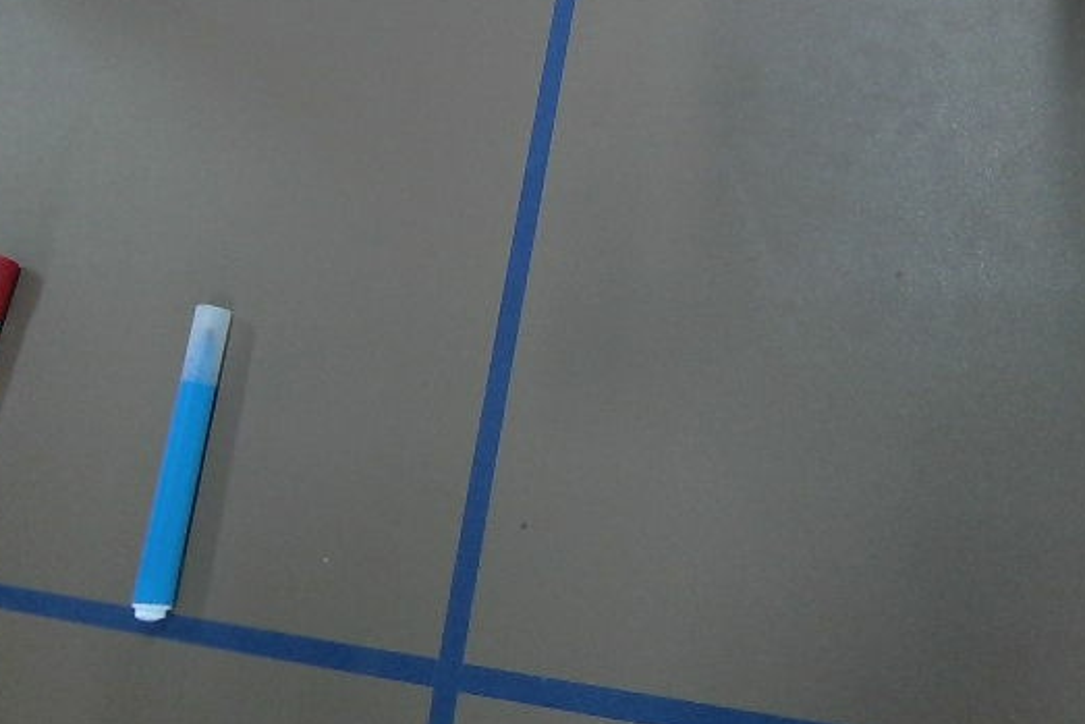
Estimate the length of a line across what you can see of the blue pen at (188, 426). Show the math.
Actual span ~ 13.3 cm
Edges: (149, 621), (213, 306)
Span in pixels = sqrt((213 - 149)**2 + (621 - 306)**2) = 321 px
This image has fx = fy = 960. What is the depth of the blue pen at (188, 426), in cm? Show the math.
Distance = focal length * actual span / span in pixels = 960 * 13.3 / 321 = 39.8 cm
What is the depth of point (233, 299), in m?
0.45
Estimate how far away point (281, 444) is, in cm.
41.2
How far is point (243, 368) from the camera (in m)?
0.43
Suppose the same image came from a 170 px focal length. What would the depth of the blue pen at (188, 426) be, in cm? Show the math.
Distance = focal length * actual span / span in pixels = 170 * 13.3 / 321 = 7.0 cm
